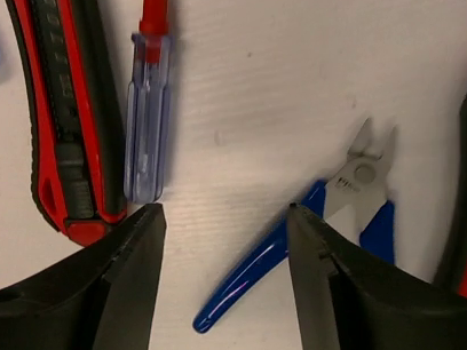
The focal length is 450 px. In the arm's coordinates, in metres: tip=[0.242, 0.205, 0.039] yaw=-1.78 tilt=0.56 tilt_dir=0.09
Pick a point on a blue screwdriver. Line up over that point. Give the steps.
Blue screwdriver: at (148, 120)
Spot straight below the gripper: (241, 176)
Error right in the picture ~ -0.035 m
Error up in the picture ~ 0.024 m
Picture right, in the arm's axes = (cos(yaw), sin(yaw)) = (cos(-1.78), sin(-1.78)) = (-0.208, -0.978)
Picture up, in the arm's axes = (-sin(yaw), cos(yaw)) = (0.978, -0.208)
Move = error right * picture right + error up * picture up = -0.035 * (-0.208, -0.978) + 0.024 * (0.978, -0.208) = (0.031, 0.029) m
Goal = tip + move = (0.242, 0.205) + (0.031, 0.029) = (0.273, 0.234) m
Length of the move = sqrt(0.031**2 + 0.029**2) = 0.042 m
Lined up already (within 0.02 m)? 0.042 >= 0.02, so no
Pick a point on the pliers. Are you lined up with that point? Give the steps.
Pliers: at (356, 188)
Spot straight below the gripper: (241, 176)
Error right in the picture ~ 0.045 m
Error up in the picture ~ -0.001 m
Picture right, in the arm's axes = (cos(yaw), sin(yaw)) = (cos(-1.78), sin(-1.78)) = (-0.208, -0.978)
Picture up, in the arm's axes = (-sin(yaw), cos(yaw)) = (0.978, -0.208)
Move = error right * picture right + error up * picture up = 0.045 * (-0.208, -0.978) + (-0.001) * (0.978, -0.208) = (-0.010, -0.044) m
Goal = tip + move = (0.242, 0.205) + (-0.010, -0.044) = (0.232, 0.161) m
Length of the move = sqrt((-0.010)**2 + (-0.044)**2) = 0.045 m
Lined up (within 0.02 m)? 0.045 >= 0.02, so no
